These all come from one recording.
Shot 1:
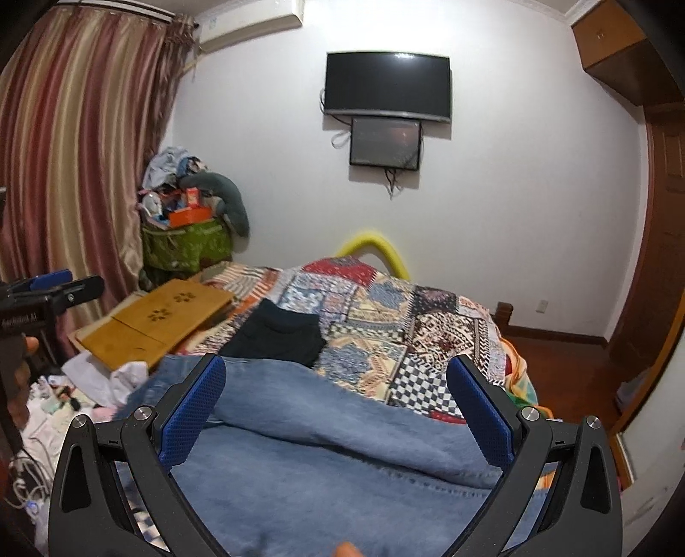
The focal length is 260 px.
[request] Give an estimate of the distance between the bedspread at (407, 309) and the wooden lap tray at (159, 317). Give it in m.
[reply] 0.77
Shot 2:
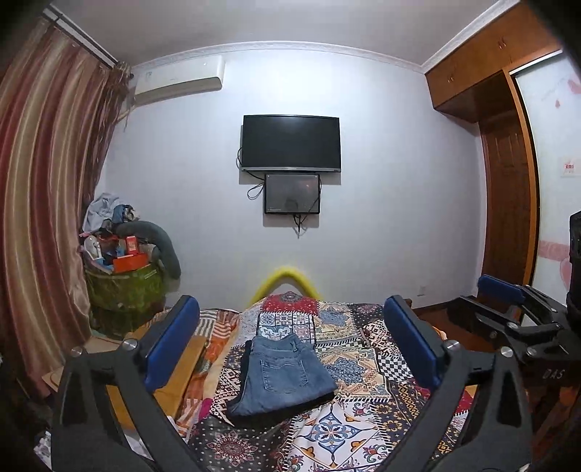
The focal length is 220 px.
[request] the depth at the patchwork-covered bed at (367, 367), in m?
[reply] 0.52
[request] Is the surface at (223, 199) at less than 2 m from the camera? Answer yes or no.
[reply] Yes
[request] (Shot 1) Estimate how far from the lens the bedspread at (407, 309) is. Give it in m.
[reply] 0.75
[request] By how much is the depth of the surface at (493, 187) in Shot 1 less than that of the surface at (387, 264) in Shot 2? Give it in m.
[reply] 0.48
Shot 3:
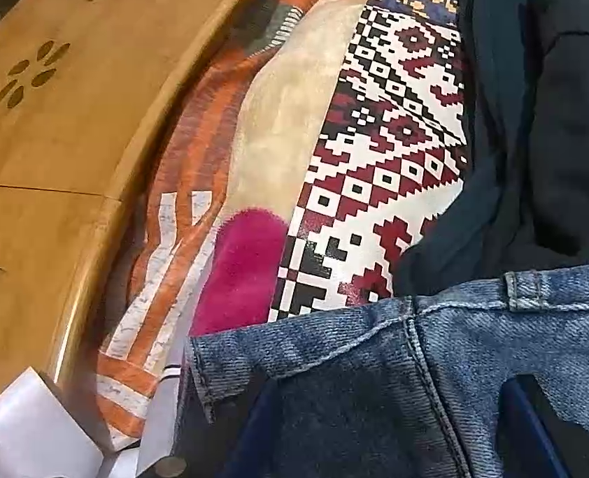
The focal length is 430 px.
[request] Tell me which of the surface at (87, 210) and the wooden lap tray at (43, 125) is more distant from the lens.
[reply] wooden lap tray at (43, 125)
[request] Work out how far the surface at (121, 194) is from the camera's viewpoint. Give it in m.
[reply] 0.21
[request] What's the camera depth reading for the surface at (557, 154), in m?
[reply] 0.12
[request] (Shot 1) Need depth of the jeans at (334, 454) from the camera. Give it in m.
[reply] 0.29
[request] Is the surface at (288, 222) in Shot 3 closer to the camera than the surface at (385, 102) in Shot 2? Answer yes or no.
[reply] Yes
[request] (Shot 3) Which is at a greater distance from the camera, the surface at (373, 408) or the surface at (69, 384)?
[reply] surface at (69, 384)
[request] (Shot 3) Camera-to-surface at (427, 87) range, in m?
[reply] 0.20
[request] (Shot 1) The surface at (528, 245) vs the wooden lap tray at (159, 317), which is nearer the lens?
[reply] wooden lap tray at (159, 317)
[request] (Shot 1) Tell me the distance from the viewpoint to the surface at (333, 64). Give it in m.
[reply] 1.16
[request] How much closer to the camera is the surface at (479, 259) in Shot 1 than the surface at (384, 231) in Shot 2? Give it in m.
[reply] 0.26
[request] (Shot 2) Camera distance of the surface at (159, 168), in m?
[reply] 1.51
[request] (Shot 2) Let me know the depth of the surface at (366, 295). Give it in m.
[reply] 1.75
